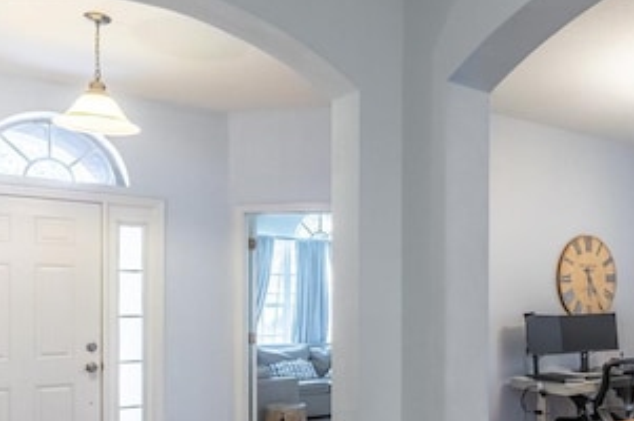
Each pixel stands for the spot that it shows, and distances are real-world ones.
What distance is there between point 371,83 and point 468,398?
1.28 m

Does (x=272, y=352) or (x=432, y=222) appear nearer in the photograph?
(x=432, y=222)

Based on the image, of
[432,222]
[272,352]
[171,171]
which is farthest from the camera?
[272,352]

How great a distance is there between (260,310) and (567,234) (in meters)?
5.05

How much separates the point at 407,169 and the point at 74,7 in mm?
1936

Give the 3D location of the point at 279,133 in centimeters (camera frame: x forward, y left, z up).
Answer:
(518, 25, 57)

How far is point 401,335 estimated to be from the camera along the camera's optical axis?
2503 mm

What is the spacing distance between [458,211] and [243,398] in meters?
3.23

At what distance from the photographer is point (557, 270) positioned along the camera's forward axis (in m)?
5.01

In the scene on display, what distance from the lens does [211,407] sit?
4973mm

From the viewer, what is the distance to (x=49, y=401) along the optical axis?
4.58m

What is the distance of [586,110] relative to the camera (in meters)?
4.63

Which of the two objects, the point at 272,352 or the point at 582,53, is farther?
the point at 272,352

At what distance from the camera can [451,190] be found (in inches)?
91.7

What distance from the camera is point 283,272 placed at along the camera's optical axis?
9.44 meters

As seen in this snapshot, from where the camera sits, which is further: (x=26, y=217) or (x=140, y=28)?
(x=26, y=217)

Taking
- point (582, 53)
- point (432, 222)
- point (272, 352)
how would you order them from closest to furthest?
1. point (432, 222)
2. point (582, 53)
3. point (272, 352)

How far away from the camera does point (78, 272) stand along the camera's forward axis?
4.75 meters

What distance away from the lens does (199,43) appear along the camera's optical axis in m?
3.82

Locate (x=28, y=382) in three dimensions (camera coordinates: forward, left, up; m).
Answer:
(4.54, 1.84, -1.15)

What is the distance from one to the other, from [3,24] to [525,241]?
3.59m

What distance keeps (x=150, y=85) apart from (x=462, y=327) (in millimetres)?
3129

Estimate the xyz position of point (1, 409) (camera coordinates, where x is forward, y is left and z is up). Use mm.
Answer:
(4452, 1970, -1297)
